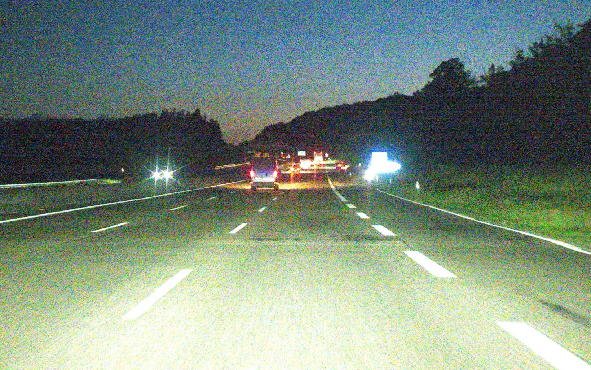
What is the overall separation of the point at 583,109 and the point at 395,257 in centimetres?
3323

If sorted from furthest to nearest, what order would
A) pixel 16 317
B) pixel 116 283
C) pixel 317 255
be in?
pixel 317 255 > pixel 116 283 > pixel 16 317

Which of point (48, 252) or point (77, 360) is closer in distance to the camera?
point (77, 360)

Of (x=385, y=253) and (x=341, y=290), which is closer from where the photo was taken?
(x=341, y=290)

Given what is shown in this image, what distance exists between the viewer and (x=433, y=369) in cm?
992

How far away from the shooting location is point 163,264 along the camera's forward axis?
67.8ft

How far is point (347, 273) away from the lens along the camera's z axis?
19.0m

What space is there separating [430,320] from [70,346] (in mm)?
4046

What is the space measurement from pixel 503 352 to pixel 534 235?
19.8m

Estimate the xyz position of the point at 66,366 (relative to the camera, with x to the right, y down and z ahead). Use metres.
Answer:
(-1.84, 1.45, 9.95)

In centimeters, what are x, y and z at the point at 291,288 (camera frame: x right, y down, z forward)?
(-5, 139, 1673)

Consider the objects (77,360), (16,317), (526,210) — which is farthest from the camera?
(526,210)

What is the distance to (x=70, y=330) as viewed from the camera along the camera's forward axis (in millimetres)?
12239

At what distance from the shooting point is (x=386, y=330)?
12207mm

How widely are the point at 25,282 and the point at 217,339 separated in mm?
6571

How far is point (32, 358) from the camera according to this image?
10.4 meters

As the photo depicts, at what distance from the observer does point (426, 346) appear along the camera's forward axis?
11.2 metres

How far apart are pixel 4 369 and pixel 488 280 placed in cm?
959

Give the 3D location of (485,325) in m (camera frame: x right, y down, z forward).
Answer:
(1.96, 1.44, 12.74)

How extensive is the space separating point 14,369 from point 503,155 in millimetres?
56453

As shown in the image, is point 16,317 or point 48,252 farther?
point 48,252

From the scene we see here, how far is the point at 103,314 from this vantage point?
44.3 ft

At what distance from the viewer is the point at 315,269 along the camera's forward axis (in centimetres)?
1986
